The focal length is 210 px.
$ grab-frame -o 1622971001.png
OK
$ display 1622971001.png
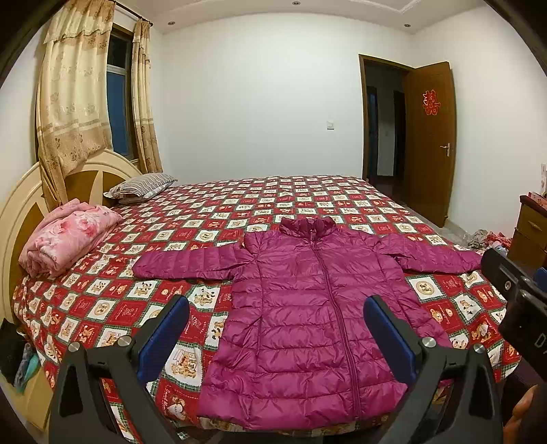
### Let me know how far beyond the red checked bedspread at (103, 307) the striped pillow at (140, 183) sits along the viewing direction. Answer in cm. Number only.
90.8

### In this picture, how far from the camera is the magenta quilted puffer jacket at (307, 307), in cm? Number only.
40.2

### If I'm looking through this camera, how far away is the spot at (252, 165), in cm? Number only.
237.8

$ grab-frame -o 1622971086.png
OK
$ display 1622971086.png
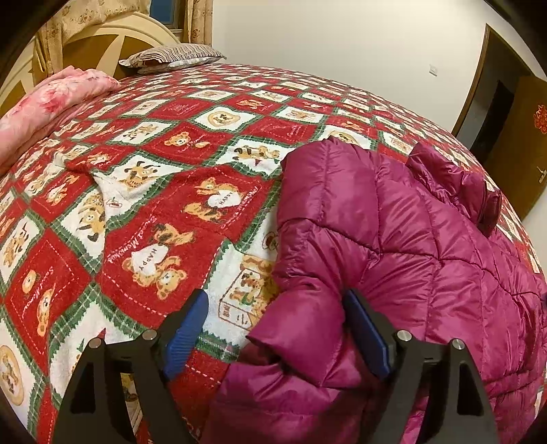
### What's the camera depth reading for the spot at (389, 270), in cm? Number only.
11.3

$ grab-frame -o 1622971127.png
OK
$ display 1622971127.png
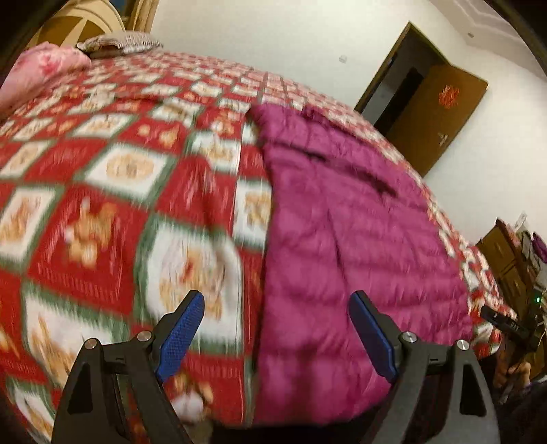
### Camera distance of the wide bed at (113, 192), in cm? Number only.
14.2

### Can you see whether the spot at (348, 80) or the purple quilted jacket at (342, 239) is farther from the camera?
spot at (348, 80)

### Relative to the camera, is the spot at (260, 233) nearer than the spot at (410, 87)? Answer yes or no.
Yes

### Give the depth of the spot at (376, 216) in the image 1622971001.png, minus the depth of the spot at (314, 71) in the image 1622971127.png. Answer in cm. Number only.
-92.6

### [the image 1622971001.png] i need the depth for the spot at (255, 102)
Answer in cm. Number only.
204.5

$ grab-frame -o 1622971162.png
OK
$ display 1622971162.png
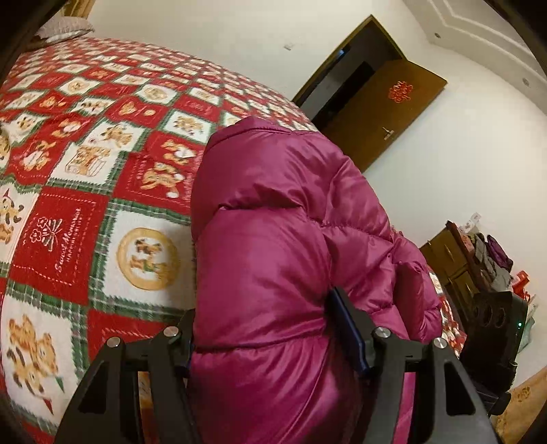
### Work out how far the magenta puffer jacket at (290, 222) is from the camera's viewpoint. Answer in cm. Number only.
10.7

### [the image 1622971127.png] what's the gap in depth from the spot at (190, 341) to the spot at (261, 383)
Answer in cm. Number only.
2.5

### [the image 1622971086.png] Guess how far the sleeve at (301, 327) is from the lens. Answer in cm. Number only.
8.2

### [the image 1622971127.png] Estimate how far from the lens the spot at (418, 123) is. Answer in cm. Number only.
200.0

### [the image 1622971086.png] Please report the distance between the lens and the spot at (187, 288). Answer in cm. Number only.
11.6

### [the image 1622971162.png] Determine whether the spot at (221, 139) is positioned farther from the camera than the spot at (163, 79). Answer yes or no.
No

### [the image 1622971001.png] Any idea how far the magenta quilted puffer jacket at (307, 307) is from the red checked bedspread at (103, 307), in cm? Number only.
51.1

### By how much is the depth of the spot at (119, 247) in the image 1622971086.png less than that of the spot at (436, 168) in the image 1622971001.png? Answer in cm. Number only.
179.0

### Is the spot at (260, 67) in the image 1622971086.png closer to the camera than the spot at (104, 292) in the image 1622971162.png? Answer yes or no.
No

